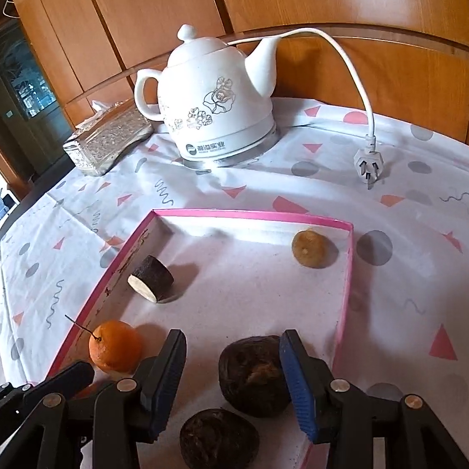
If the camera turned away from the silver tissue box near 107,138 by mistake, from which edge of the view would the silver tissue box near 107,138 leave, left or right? left
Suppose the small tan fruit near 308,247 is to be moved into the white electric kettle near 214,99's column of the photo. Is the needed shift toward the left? yes
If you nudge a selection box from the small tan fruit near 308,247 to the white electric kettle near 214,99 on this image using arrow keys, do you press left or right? left
